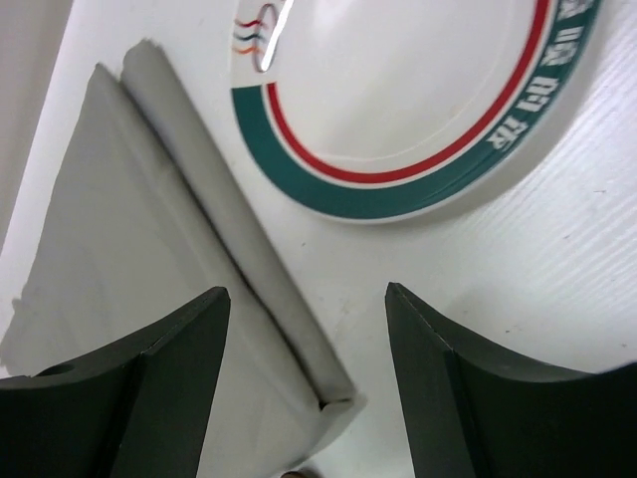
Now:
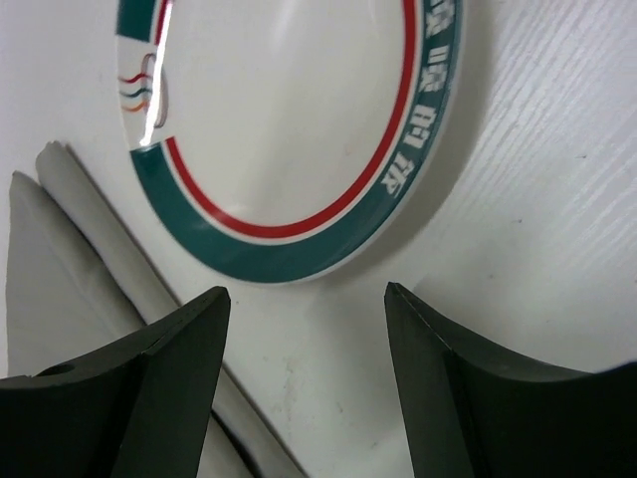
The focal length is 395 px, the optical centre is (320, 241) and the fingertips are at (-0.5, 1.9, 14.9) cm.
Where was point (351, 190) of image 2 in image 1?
[451, 146]
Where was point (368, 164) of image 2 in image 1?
[476, 123]
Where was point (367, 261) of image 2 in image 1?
[449, 213]
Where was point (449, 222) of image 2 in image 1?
[534, 187]
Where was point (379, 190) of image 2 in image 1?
[483, 147]
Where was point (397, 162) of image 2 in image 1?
[507, 124]
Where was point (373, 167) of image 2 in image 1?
[481, 126]
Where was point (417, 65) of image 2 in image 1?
[542, 43]
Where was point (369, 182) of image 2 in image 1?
[474, 140]
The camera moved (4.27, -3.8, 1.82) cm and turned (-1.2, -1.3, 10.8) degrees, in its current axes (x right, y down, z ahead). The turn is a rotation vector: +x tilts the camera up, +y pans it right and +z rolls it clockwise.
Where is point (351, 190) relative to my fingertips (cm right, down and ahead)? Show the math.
In image 1: (451, 146)
Lens distortion: small
Corrected for the turn = (451, 146) rotated by (1.2, 1.3, -10.8) degrees = (441, 112)
Disparity in x = 441 − 351 = 90 px
Pixels from centre = 441 − 320 = 121 px
Depth = (focal length × move right − pixels from centre × move ahead) ÷ disparity = (395 × 4.27 − 121 × 1.82) ÷ 90 = (1686.65 − 220.22) ÷ 90 = 1466.43 ÷ 90 = 16.3 cm
Right of the camera = (x − centre x) × depth ÷ focal length = (351 − 320) × 16.3 ÷ 395 = 1.3 cm
Down from the camera = (y − centre y) × depth ÷ focal length = (190 − 241) × 16.3 ÷ 395 = -2.1 cm
Offset = (right, down, depth) − fingertips = (1.3, -2.1, 16.3) − (-0.5, 1.9, 14.9) = (1.8, -4.0, 1.4) cm
Is that point where the fingertips would close? no
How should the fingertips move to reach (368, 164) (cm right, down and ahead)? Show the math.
In image 1: (476, 123)
Lens distortion: small
Corrected for the turn = (476, 123) rotated by (1.2, 1.3, -10.8) degrees = (461, 84)
Disparity in x = 461 − 368 = 93 px
Pixels from centre = 461 − 320 = 141 px
Depth = (focal length × move right − pixels from centre × move ahead) ÷ disparity = (395 × 4.27 − 141 × 1.82) ÷ 93 = (1686.65 − 256.62) ÷ 93 = 1430.03 ÷ 93 = 15.4 cm
Right of the camera = (x − centre x) × depth ÷ focal length = (368 − 320) × 15.4 ÷ 395 = 1.9 cm
Down from the camera = (y − centre y) × depth ÷ focal length = (164 − 241) × 15.4 ÷ 395 = -3.0 cm
Offset = (right, down, depth) − fingertips = (1.9, -3.0, 15.4) − (-0.5, 1.9, 14.9) = (2.4, -4.9, 0.5) cm
Is that point where the fingertips would close? no
